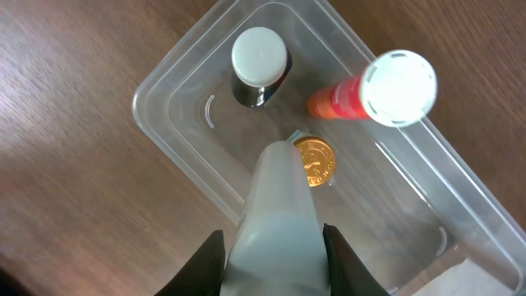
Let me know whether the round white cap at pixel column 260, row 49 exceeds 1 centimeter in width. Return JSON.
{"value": true}
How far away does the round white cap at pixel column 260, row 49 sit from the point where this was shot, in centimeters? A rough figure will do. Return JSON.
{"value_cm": 14}
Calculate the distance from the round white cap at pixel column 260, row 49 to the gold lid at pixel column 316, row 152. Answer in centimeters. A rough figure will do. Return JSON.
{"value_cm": 10}
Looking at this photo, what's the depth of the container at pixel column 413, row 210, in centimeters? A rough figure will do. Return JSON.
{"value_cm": 27}
